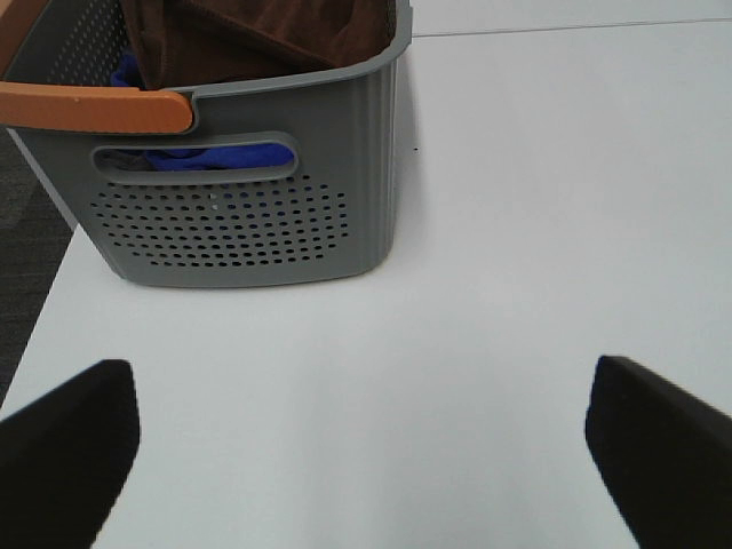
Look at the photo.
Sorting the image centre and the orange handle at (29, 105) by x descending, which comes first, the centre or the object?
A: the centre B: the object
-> A
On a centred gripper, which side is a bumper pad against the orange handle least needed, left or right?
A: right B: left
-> A
